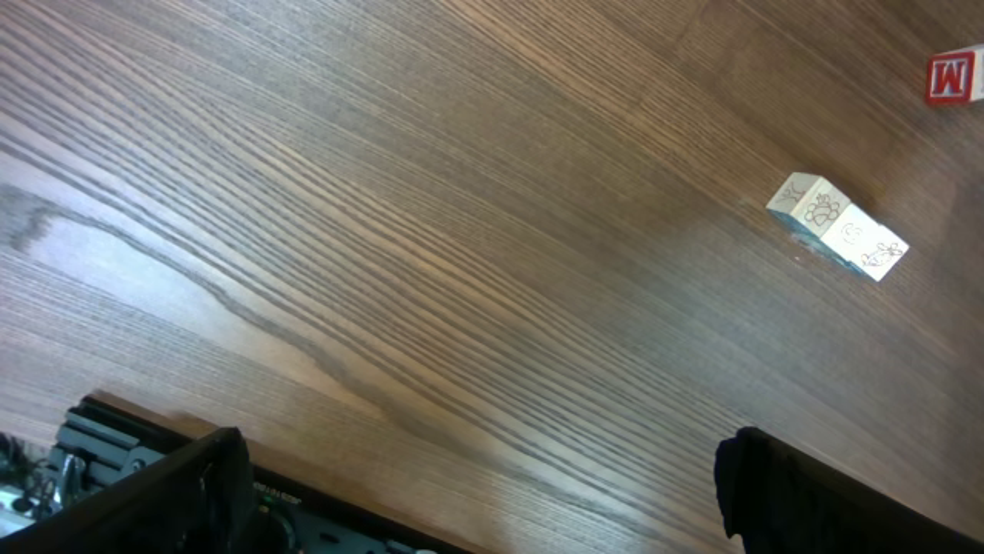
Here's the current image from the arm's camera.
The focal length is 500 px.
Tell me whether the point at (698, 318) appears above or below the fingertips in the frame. Above
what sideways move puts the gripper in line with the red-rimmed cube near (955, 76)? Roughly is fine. 12 inches to the right
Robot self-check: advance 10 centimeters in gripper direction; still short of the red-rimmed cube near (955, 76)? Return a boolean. True
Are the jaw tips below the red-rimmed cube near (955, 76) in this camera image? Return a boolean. True
